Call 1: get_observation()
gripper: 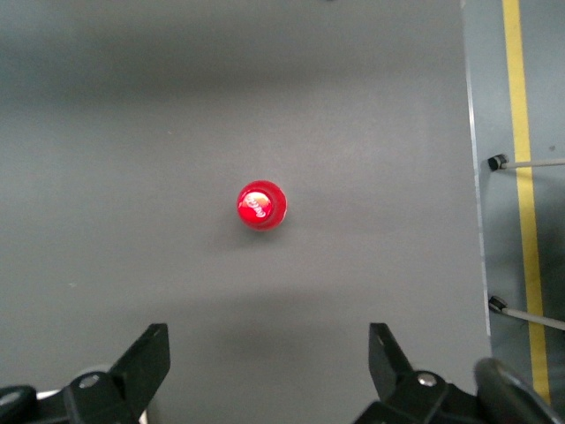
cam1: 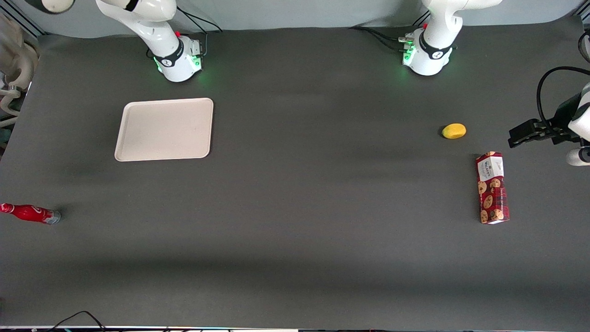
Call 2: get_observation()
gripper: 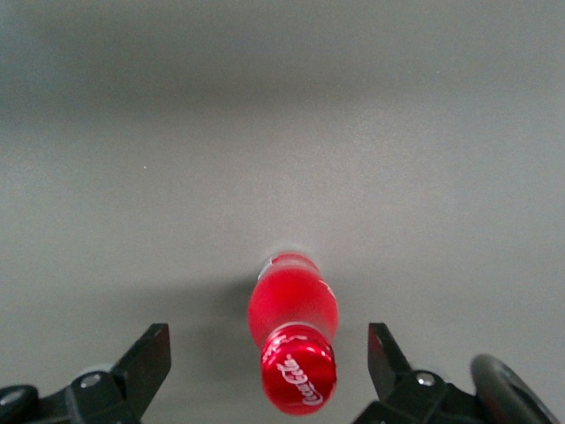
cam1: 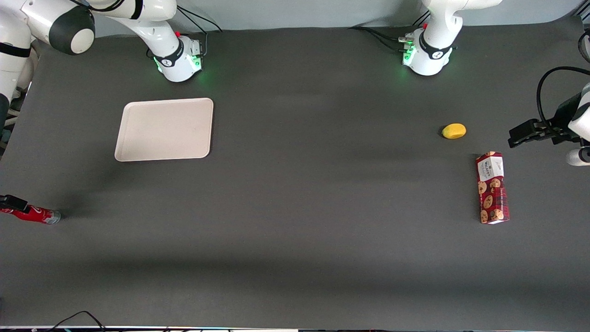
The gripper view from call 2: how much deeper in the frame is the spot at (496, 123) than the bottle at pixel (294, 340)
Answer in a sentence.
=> Along the optical axis, the spot at (496, 123) lies beyond the bottle at pixel (294, 340) by 19.1 cm.
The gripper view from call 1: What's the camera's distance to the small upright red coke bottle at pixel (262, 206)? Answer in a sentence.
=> The small upright red coke bottle at pixel (262, 206) appears at a camera distance of 30.3 cm.
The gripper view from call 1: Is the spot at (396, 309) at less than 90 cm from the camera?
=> Yes.
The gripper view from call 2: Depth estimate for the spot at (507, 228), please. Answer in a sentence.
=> The depth of the spot at (507, 228) is 30.3 cm.
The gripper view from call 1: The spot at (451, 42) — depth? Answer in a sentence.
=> Relative to the camera, the spot at (451, 42) sits at a depth of 44.6 cm.
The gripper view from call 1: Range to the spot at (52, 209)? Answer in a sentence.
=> The range from the camera to the spot at (52, 209) is 43.6 cm.
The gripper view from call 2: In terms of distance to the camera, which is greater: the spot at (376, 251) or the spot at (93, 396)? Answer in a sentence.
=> Of the spot at (376, 251) and the spot at (93, 396), the one with the larger depth is the spot at (376, 251).
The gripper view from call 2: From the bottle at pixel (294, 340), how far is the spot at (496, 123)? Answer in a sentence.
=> Between the bottle at pixel (294, 340) and the spot at (496, 123), the distance is 29.4 cm.
